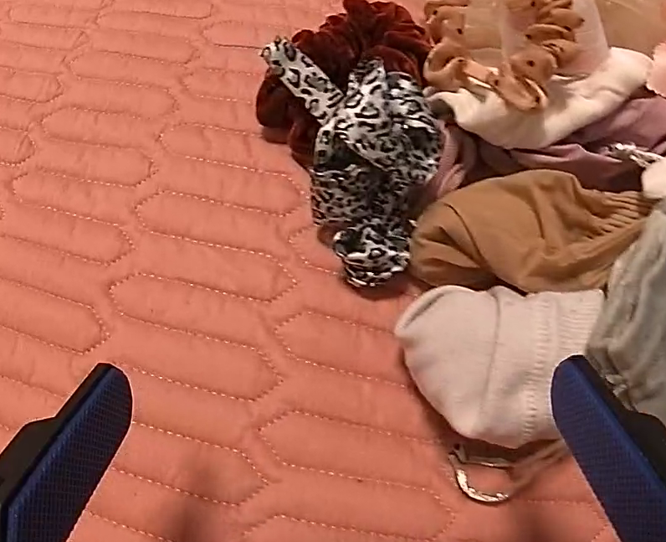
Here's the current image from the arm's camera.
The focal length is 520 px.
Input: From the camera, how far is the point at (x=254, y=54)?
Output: 234 millimetres.
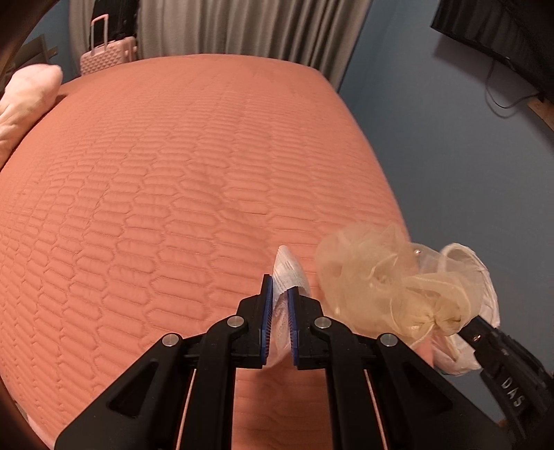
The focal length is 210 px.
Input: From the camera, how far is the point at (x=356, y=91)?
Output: 1329 millimetres.
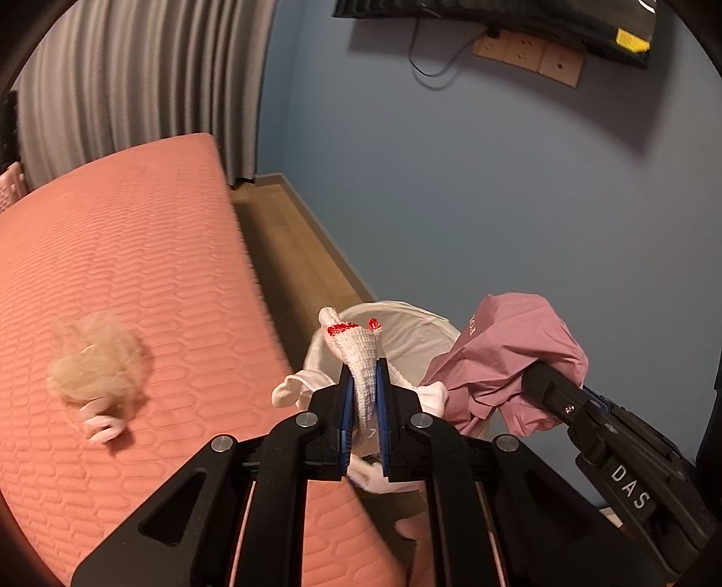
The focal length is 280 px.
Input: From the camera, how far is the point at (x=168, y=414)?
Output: 228 millimetres.
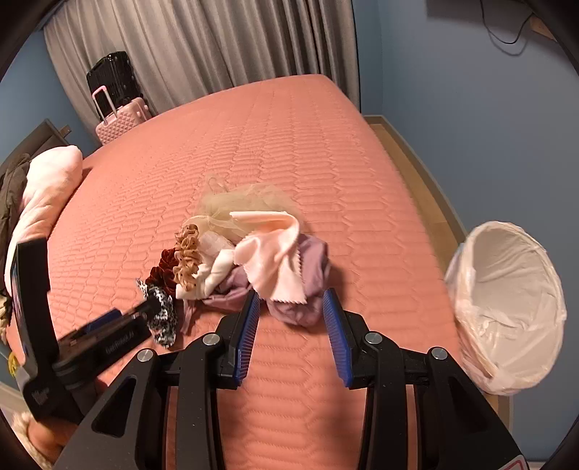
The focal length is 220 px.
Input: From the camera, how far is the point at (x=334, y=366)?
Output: 193 millimetres.
